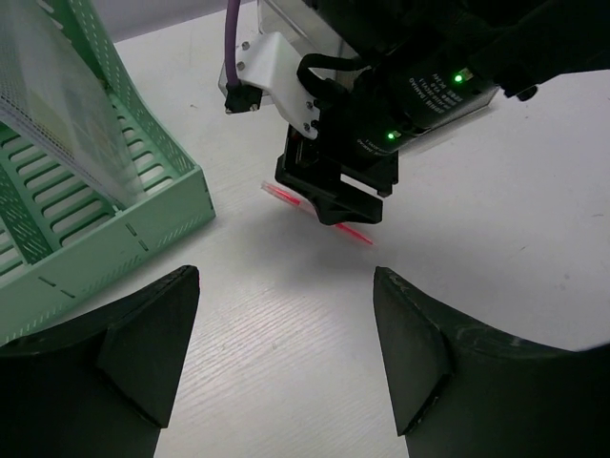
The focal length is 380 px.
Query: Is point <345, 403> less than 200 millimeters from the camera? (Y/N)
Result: N
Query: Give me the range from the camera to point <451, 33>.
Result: 18.7 centimeters
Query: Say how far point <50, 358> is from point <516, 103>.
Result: 61.8 centimeters
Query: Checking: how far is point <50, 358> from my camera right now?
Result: 6.2 centimeters
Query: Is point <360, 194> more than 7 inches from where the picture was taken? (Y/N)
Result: Y
